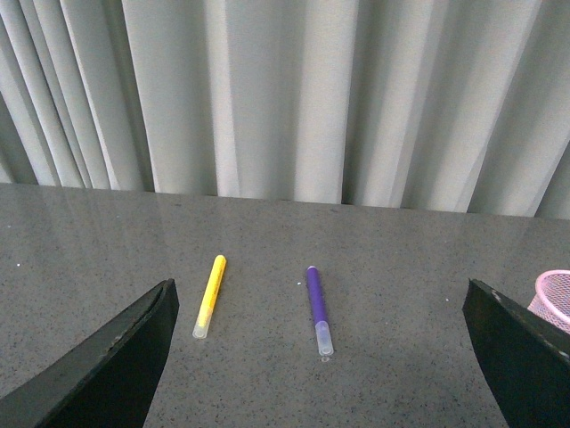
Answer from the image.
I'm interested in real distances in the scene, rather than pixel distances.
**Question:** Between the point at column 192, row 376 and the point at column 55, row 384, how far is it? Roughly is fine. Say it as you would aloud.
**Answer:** Thirteen inches.

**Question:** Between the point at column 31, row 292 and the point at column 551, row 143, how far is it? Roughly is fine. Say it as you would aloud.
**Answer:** Thirty-two inches.

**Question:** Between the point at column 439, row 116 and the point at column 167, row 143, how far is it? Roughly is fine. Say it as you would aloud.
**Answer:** Nineteen inches.

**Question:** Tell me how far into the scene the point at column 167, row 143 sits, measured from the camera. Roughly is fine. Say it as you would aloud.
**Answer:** Twenty-five inches.

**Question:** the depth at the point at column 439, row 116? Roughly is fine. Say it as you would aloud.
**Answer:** Twenty-four inches.

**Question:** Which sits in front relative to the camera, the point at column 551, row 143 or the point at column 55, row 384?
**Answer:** The point at column 55, row 384.

